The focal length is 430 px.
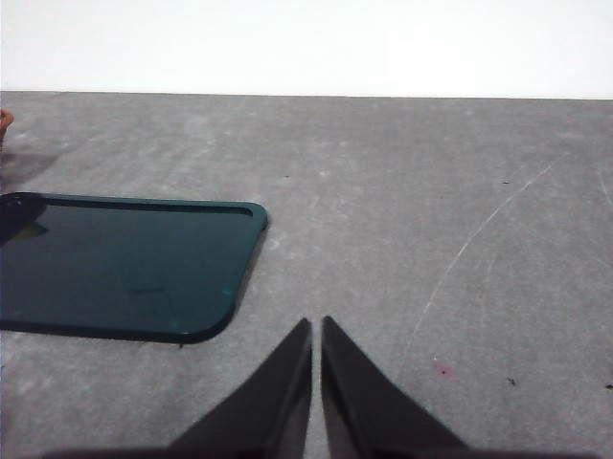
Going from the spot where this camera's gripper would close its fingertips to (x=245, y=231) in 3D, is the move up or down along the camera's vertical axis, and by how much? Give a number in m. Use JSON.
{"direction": "up", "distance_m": 0.026}

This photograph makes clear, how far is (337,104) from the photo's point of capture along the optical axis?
25.99 inches

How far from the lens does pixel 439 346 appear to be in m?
0.265

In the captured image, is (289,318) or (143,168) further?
(143,168)

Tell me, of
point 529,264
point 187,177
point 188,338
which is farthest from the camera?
point 187,177

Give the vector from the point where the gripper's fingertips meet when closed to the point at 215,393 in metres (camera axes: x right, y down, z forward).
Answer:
(-0.055, 0.062, 0.116)

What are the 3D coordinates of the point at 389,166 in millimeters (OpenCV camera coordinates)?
(83, -68, 479)

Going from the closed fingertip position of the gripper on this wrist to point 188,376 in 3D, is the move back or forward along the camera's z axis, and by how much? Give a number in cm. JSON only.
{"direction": "forward", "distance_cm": 12.6}

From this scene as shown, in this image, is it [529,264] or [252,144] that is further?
[252,144]

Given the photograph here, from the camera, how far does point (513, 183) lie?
0.441 metres

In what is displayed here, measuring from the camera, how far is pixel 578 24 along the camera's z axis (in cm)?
60.4

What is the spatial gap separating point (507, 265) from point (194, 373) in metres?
0.236

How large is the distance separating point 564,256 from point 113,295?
0.338 metres

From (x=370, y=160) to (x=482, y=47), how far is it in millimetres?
296

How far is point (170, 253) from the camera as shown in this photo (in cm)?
34.3

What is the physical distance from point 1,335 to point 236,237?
0.559 ft

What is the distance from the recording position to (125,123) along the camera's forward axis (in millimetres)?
604

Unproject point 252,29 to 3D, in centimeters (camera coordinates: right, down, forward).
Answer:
(-9.3, -30.2, 65.5)

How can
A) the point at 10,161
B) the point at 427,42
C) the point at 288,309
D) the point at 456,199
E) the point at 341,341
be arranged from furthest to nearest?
1. the point at 427,42
2. the point at 10,161
3. the point at 456,199
4. the point at 288,309
5. the point at 341,341

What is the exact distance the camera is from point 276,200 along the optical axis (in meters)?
0.420

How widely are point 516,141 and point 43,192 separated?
1.748ft

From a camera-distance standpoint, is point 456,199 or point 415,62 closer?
point 456,199

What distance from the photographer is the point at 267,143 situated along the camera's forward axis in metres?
0.537

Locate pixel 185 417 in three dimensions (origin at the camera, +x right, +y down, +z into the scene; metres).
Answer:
(-0.067, 0.099, 0.227)

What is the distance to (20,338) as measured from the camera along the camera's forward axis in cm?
27.5

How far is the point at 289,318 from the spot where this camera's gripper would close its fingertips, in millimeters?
167

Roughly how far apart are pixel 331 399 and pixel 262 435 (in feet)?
0.111
